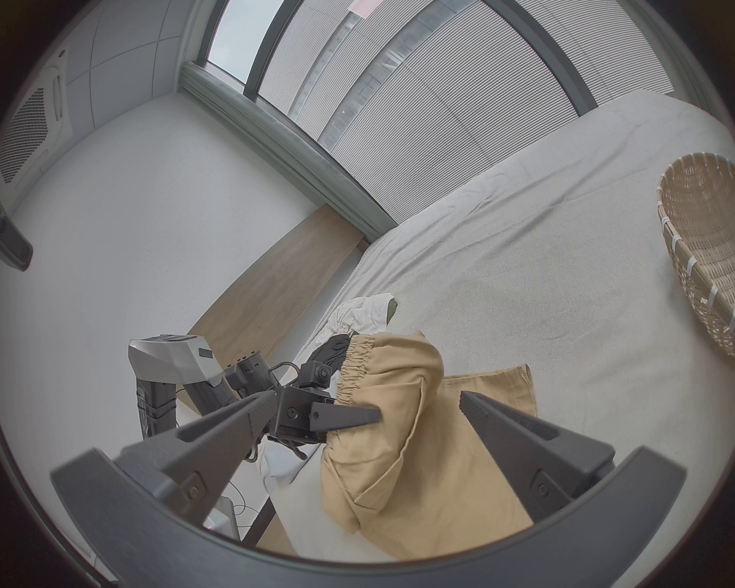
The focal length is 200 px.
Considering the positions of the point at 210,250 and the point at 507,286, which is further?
the point at 210,250

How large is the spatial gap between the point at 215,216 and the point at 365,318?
3.643ft

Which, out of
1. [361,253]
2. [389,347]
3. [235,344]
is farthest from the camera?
[361,253]

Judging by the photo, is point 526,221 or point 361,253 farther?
point 361,253

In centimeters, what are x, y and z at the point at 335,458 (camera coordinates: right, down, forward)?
(-2.6, 13.3, 13.4)

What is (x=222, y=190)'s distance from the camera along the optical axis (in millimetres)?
1015

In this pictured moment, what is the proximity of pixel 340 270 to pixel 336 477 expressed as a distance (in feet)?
4.186

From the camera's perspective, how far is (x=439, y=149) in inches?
36.62

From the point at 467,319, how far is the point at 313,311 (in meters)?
0.941

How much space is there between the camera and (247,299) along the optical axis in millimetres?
936

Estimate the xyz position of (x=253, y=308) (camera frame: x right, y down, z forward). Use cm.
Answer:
(-58.0, 6.8, 93.9)

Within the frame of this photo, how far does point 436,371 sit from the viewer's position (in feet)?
0.594

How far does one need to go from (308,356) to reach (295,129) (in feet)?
4.878

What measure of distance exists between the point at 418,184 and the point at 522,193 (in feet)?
2.718

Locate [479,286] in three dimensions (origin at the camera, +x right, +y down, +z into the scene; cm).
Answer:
(22.0, -1.7, 35.7)

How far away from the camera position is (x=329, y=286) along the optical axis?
4.085ft

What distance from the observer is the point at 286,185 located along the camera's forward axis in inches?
51.75

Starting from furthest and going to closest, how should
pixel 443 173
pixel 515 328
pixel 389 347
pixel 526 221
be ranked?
1. pixel 443 173
2. pixel 526 221
3. pixel 515 328
4. pixel 389 347

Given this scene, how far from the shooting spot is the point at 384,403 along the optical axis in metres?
0.149

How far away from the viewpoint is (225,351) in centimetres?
80.1

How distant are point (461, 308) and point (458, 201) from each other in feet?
2.082

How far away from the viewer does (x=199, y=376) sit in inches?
8.06
